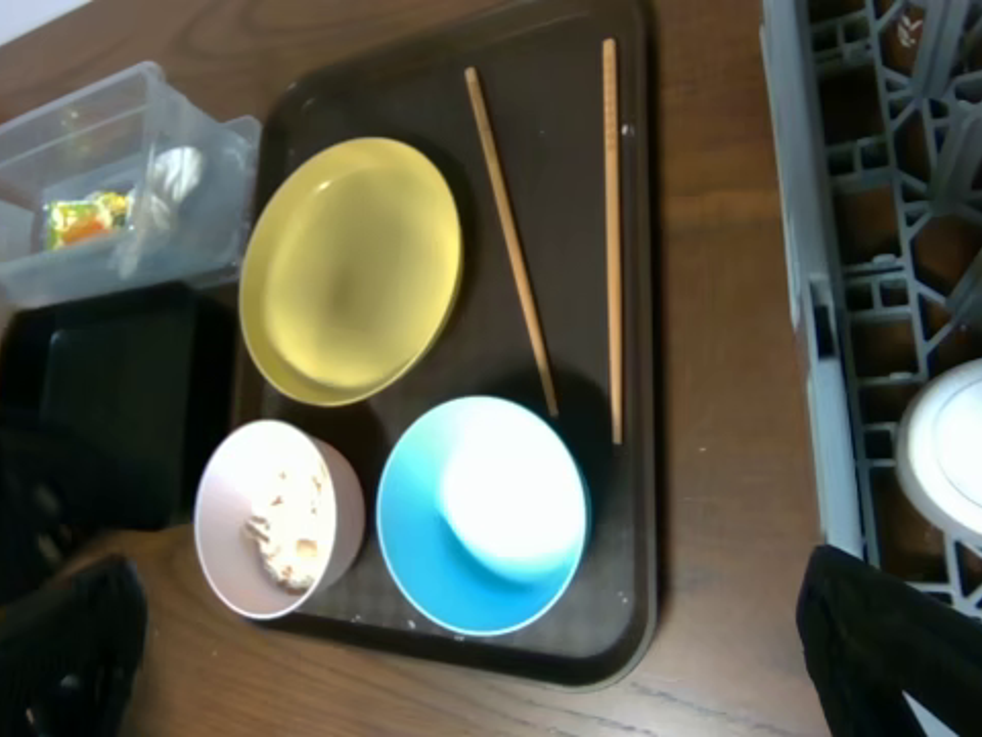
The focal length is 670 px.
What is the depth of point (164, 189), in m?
0.459
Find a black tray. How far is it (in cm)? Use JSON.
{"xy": [393, 95], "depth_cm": 46.9}
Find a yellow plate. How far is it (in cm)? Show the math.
Position in the image: (352, 254)
Edges: (303, 399), (399, 144)
Apparent span = √((399 - 303)² + (399 - 144)²) = 272 px
Physical span ≈ 18.1 cm
Distance = focal length · physical span / apparent span = 670 · 18.1 / 272 = 44.6 cm
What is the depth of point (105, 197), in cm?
59.9
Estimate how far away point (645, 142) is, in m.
0.369
